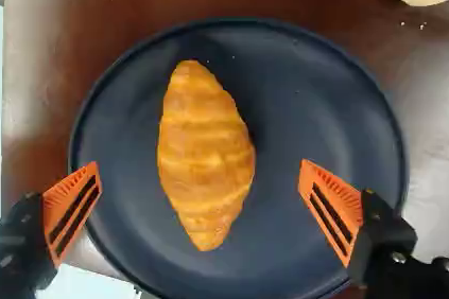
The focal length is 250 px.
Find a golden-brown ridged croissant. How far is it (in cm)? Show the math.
Location: (206, 154)
Edge pixels: (157, 155), (254, 155)
Size in the image = 254 − 157 = 97 px
Physical size ≈ 6.4 cm
Depth = focal length × physical size ÷ size in the image = 250 × 6.4 ÷ 97 = 16.5 cm
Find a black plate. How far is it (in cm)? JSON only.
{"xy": [310, 104], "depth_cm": 18.2}
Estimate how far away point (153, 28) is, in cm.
18.4
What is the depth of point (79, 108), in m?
0.21
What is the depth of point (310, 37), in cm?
16.3
